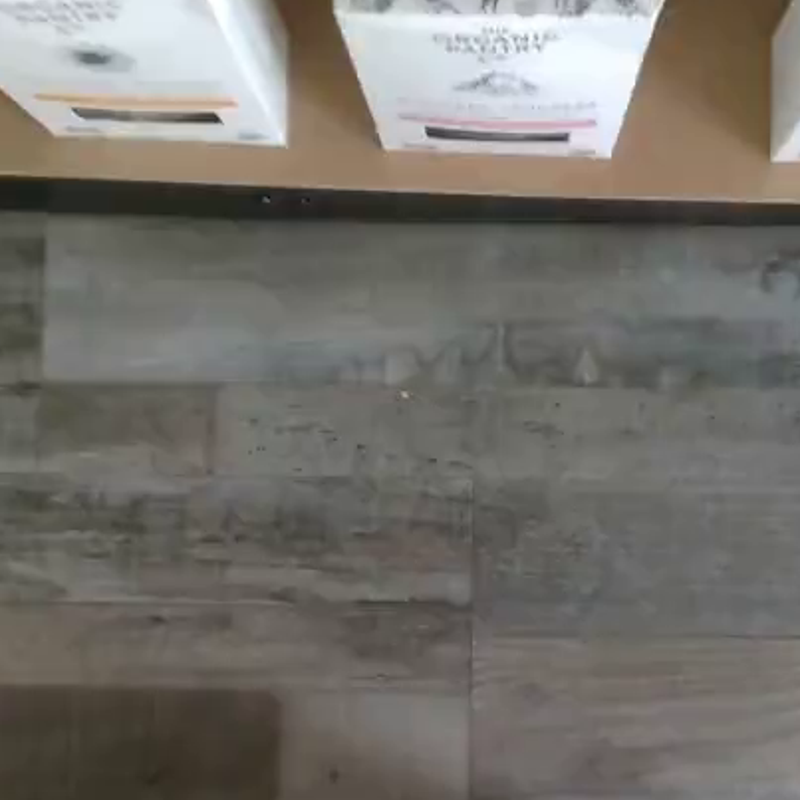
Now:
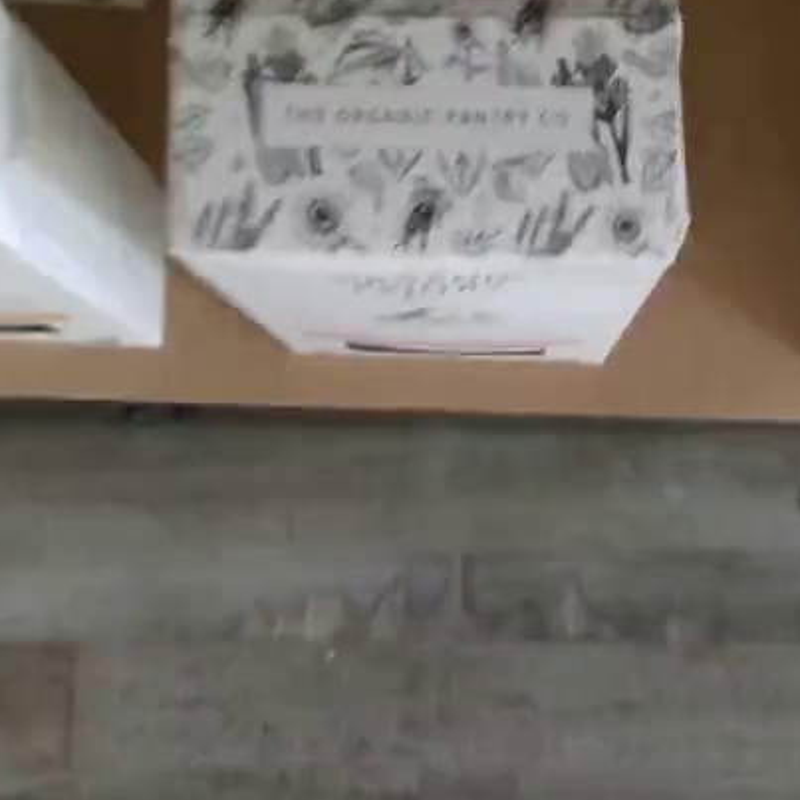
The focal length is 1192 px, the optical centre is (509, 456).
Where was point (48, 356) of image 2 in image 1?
[208, 153]
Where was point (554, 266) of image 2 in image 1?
[578, 24]
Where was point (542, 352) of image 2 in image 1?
[567, 138]
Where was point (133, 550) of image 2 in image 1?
[257, 316]
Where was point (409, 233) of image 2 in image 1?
[485, 2]
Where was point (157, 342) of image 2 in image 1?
[283, 144]
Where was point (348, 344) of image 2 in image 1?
[427, 131]
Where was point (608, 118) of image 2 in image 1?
out of view
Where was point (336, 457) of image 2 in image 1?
[409, 247]
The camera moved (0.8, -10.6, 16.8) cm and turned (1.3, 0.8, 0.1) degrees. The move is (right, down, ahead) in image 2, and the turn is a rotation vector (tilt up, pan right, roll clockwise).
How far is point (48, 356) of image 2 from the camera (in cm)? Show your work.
Match in image 1: (208, 153)
Lens distortion: small
Without the rotation = (208, 153) rotated by (-1.3, -0.8, -0.1) degrees = (191, 181)
Disparity in y = 181 - 356 = -175 px
Pixels from centre = 181 - 456 = -275 px
Depth = (focal length * move down - pixels from centre * move ahead) / disparity = (1192 * (-10.6) - (-275) * 16.8) / (-175) = (-12635.2 - (-4620)) / (-175) = -8015.2 / (-175) = 45.8 cm
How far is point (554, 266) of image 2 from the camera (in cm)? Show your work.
Match in image 1: (578, 24)
Lens distortion: small
Without the rotation = (578, 24) rotated by (-1.3, -0.8, -0.1) degrees = (560, 55)
Disparity in y = 55 - 266 = -211 px
Pixels from centre = 55 - 456 = -401 px
Depth = (focal length * move down - pixels from centre * move ahead) / disparity = (1192 * (-10.6) - (-401) * 16.8) / (-211) = (-12635.2 - (-6736.8)) / (-211) = -5898.4 / (-211) = 28.0 cm
